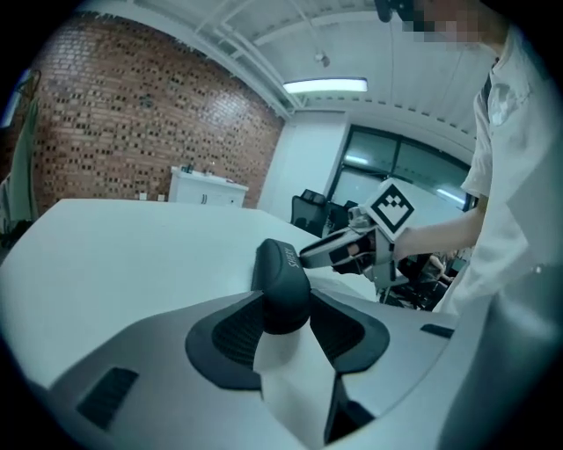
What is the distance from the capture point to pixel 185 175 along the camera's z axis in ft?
3.85

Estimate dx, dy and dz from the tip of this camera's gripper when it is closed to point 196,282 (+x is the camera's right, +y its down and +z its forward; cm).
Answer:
(-13.1, 2.5, 4.2)

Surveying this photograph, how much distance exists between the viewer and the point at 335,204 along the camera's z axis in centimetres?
237.4

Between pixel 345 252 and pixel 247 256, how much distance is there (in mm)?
184

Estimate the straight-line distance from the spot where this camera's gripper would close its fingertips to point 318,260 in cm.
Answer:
9.7

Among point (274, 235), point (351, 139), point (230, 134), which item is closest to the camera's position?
point (274, 235)

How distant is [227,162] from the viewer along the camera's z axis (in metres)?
1.97

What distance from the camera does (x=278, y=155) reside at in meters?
2.66

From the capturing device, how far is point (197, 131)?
1385 mm

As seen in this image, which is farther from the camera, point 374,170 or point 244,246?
point 374,170

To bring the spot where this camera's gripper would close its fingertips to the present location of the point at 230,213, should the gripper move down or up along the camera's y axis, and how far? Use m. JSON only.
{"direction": "up", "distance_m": 0.097}

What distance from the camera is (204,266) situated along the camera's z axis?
0.19 m

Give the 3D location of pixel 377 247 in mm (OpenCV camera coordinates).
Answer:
(120, 31, 157)

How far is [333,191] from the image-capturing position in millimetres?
2447

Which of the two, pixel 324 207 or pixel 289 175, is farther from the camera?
pixel 289 175

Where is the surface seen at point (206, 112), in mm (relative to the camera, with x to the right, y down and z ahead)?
(-1113, -1545, 1333)

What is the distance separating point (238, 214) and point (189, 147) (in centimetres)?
174.4

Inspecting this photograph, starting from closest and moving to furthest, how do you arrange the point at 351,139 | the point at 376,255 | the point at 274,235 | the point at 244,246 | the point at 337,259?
the point at 376,255, the point at 337,259, the point at 244,246, the point at 274,235, the point at 351,139

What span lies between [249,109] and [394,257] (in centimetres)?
272.4

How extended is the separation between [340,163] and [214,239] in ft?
8.64

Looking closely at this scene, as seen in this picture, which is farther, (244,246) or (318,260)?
(244,246)

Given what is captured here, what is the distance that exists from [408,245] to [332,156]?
238.7 cm

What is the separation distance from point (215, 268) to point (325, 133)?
275.6 centimetres

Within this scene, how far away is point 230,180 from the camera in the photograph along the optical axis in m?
2.09

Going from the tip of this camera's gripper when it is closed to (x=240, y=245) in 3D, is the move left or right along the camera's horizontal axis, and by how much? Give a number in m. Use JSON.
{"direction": "left", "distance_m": 0.115}

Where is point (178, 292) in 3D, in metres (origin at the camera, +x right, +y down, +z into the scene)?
(-0.132, 0.082, 0.124)

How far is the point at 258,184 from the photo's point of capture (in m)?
2.74
